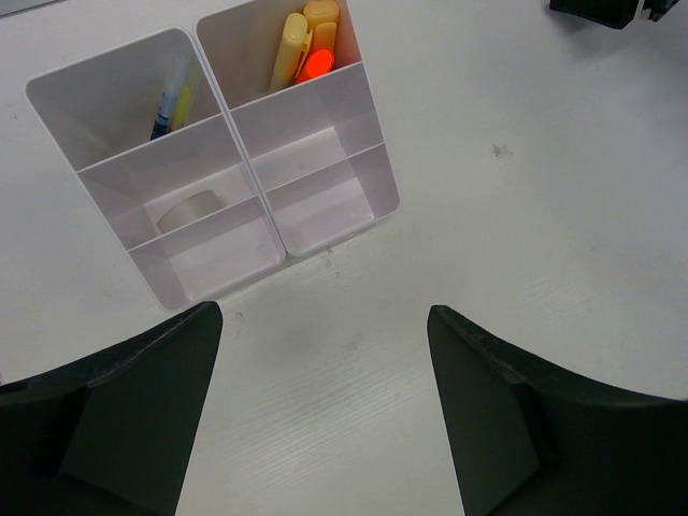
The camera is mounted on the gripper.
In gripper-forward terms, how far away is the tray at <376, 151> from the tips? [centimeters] 17.3 cm.
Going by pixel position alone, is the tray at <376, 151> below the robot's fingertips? No.
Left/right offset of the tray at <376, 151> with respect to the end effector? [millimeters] It comes to 31 mm right.
